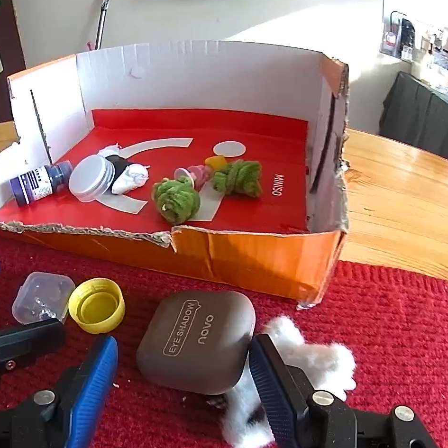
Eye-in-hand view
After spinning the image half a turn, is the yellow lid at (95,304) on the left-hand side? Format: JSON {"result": "no"}
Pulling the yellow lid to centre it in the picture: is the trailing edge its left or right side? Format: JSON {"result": "left"}
